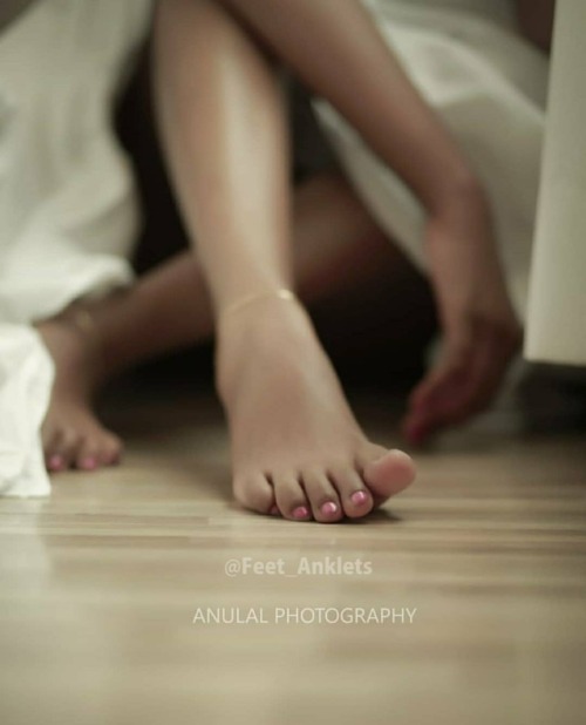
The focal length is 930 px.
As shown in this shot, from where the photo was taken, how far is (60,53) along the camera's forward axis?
904 millimetres

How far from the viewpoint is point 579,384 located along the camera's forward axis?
985 millimetres

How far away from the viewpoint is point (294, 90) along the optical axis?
101cm

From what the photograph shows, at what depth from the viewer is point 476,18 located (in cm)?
91

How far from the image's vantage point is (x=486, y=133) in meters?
0.79

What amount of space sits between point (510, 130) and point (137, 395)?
59cm

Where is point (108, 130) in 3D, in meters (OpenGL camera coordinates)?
(-0.18, 0.22, -0.89)

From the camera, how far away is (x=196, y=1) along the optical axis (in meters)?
0.79

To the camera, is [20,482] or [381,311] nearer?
[20,482]

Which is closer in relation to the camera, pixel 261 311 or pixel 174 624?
pixel 174 624

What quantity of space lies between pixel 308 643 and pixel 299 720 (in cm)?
7

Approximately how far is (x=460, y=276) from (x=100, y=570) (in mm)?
412

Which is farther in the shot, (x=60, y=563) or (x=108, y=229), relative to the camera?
(x=108, y=229)

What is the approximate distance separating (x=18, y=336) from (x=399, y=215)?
13.3 inches

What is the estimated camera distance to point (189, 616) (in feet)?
1.29

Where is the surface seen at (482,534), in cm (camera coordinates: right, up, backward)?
(11, -10, -52)

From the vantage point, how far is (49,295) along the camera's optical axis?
77 centimetres

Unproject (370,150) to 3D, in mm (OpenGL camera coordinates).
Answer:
(69, 186, -819)

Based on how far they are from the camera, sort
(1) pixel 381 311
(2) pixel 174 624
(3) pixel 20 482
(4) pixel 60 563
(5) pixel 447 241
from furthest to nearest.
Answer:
(1) pixel 381 311, (5) pixel 447 241, (3) pixel 20 482, (4) pixel 60 563, (2) pixel 174 624

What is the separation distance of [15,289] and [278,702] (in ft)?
1.72

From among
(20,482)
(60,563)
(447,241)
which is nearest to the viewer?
(60,563)

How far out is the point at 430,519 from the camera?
0.55 metres

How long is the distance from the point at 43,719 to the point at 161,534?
219 mm
